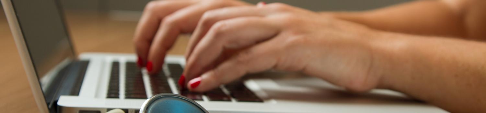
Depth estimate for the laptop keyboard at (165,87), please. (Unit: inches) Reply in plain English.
20.4 inches, roughly.
